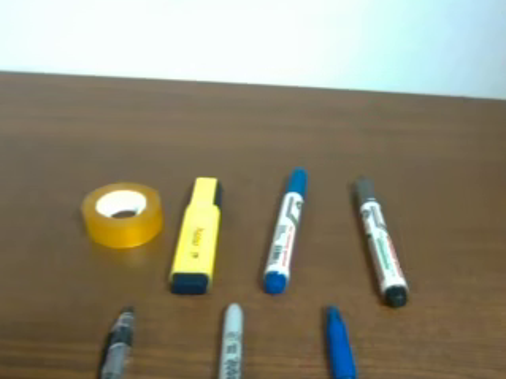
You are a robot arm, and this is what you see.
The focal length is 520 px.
Suppose the planner mirrors the frame horizontally. Which side, left or right, holds the yellow tape roll?
Answer: right
To push the yellow tape roll off the nearer of the photo's left and right edges, which side of it do I poke, right or left?
Answer: right
